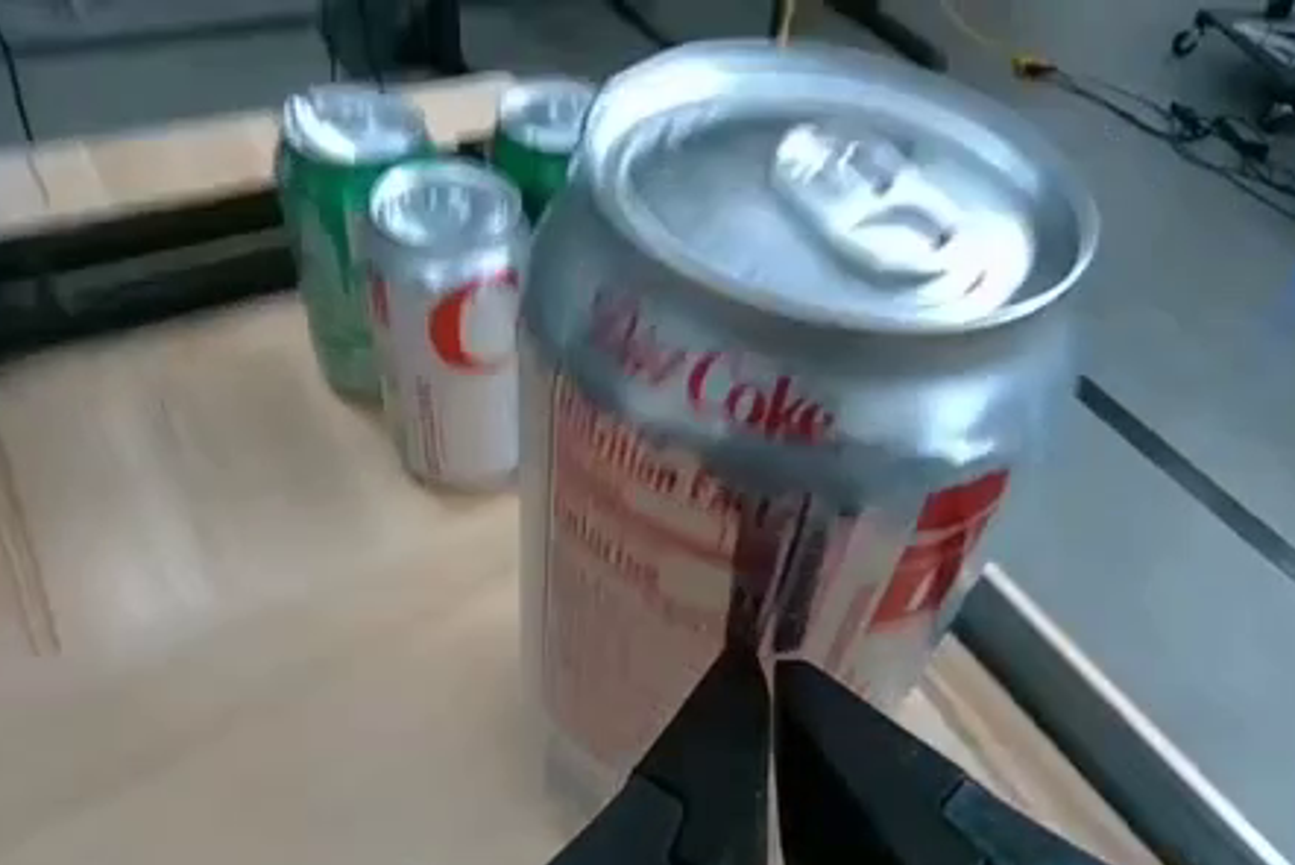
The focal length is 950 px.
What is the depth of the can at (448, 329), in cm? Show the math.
True span ≈ 13.2 cm
Edge pixels: (448, 159), (448, 485)
Apparent span = 485 - 159 = 326 px
Distance from the camera = focal length · true span / apparent span = 950 · 13.2 / 326 = 38.5 cm
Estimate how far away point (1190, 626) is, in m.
1.54
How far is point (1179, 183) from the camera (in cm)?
256.9
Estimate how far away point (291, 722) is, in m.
0.34
